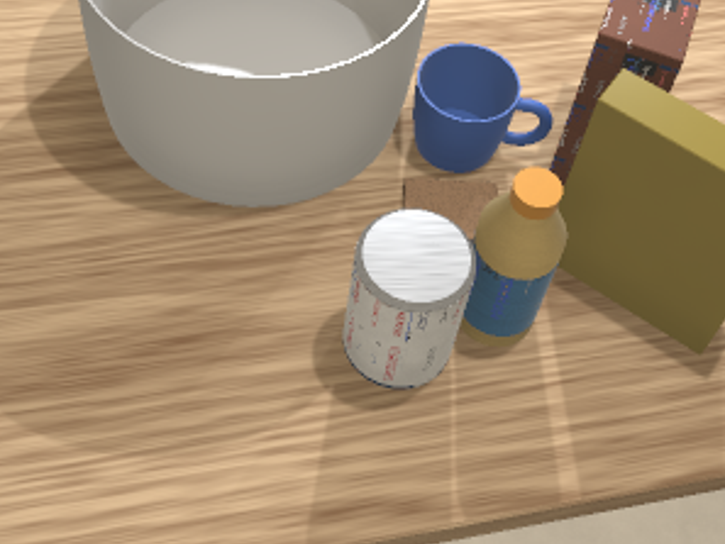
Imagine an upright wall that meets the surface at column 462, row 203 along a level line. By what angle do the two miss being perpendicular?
~0 degrees.
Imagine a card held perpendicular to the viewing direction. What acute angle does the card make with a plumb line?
~58 degrees.
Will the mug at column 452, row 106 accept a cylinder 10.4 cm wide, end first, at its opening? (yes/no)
No.
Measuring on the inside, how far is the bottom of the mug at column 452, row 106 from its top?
~6.7 cm.
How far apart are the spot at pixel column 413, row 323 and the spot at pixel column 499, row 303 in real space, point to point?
~8.0 cm.
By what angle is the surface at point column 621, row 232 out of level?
~90 degrees.
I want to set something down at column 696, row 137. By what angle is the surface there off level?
~1 degree.
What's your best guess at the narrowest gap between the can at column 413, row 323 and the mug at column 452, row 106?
~10.9 cm.
